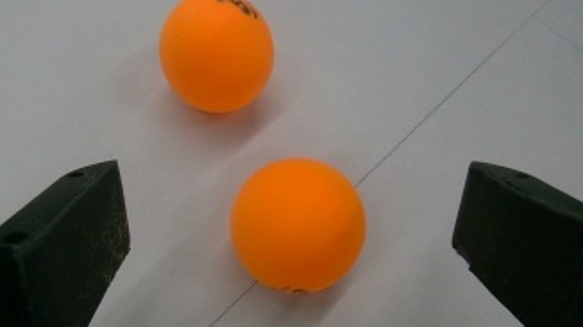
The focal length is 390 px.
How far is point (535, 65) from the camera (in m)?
0.182
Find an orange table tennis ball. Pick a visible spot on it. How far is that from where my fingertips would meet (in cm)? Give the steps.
Where the fingertips would meet: pixel (283, 197), depth ≈ 10.8 cm
Orange table tennis ball: pixel (215, 45), depth ≈ 12.2 cm
Forward = object depth − fingertip depth = 12.2 − 10.8 = 1.4 cm
Right of the fingertips ≈ -2.1 cm
Down from the fingertips ≈ -4.9 cm
Total distance = √(forward² + right² + down²) = √(1.4² + (-2.1)² + (-4.9)²) = 5.5 cm
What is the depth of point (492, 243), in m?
0.086
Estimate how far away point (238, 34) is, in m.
0.122
